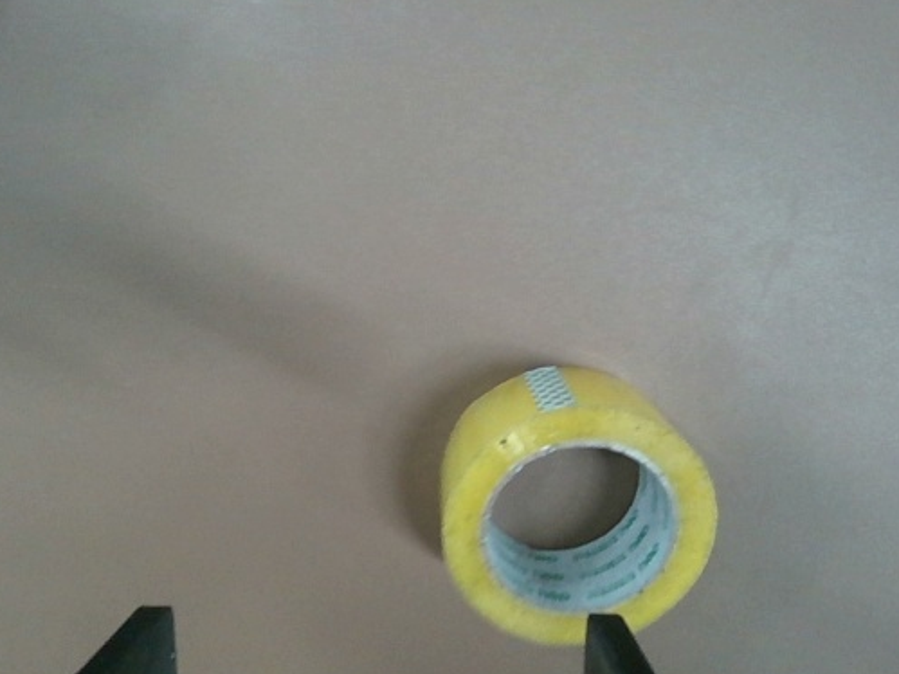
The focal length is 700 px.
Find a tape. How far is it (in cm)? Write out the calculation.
Position in the image: (638, 568)
Endpoints: (579, 368), (579, 642)
Size in the image = 642 - 368 = 274 px
Physical size: about 11.7 cm
Distance from the camera = focal length * physical size / size in the image = 700 * 11.7 / 274 = 29.9 cm
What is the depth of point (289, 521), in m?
0.33
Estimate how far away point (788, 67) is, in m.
0.27
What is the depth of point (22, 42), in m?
0.27
